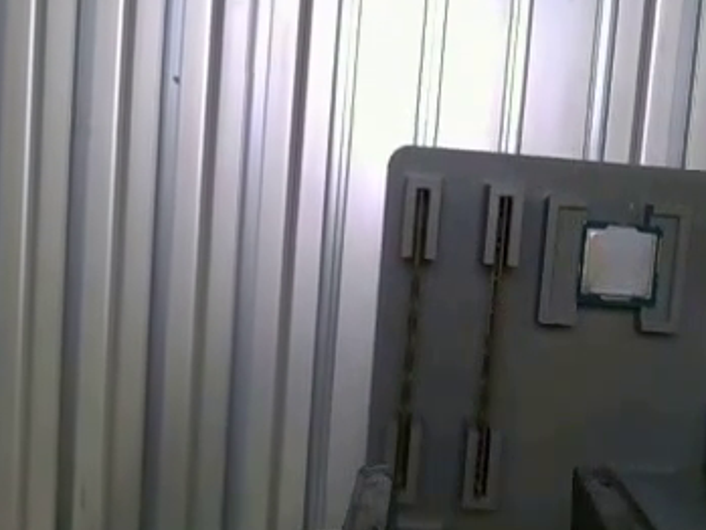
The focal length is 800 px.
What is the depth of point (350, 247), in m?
0.368
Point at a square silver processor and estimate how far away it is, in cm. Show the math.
Pixel: (620, 255)
Opposite edges: (615, 303), (622, 225)
Apparent size = √((622 - 615)² + (303 - 225)²) = 78 px
True size ≈ 3.5 cm
Depth = focal length × true size / apparent size = 800 × 3.5 / 78 = 35.9 cm
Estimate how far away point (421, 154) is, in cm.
35.9
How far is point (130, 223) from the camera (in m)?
0.365
